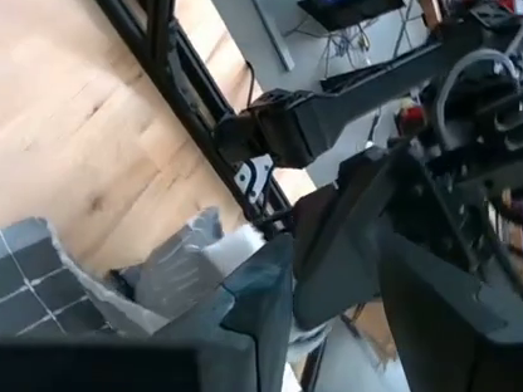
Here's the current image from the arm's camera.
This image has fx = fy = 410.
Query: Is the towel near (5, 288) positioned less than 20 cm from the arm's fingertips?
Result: No.
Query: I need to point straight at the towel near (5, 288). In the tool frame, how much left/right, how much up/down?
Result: Left: 22.8 cm and down: 12.7 cm.
